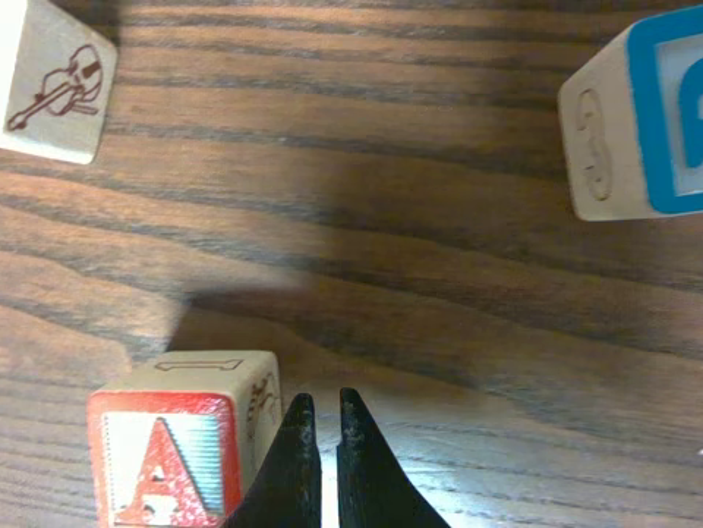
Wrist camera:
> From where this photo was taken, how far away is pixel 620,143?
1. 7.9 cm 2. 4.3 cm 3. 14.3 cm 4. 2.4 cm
1.
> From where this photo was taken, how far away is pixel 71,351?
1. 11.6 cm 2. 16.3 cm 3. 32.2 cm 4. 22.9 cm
1.
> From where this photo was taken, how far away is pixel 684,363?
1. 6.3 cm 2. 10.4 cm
2.
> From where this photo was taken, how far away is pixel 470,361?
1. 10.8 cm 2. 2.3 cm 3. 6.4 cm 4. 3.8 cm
1.
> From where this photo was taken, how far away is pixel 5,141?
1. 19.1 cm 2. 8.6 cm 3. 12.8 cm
2.
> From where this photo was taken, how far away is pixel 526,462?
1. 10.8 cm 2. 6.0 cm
1.
